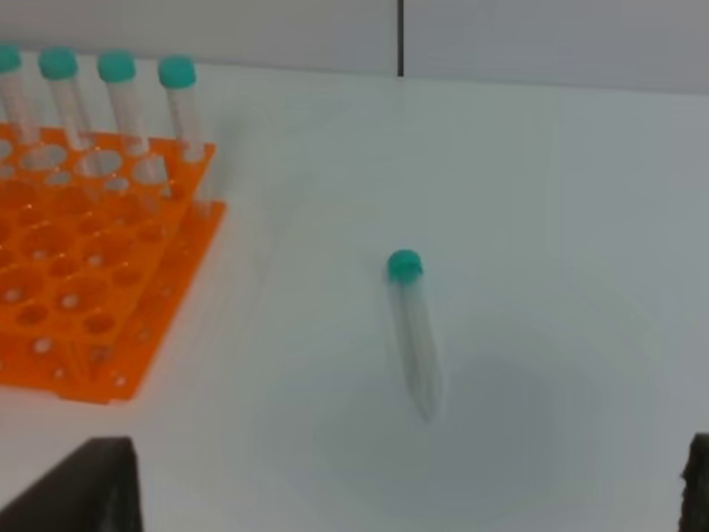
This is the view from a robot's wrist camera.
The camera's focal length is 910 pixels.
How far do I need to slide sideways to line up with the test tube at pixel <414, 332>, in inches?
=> Maybe 1.0 in right.
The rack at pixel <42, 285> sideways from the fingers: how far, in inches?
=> Just about 6.7 in left.
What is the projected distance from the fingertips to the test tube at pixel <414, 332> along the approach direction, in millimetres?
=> 359 mm along the approach axis.
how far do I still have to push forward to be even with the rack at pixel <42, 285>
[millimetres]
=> Looks like 344 mm.
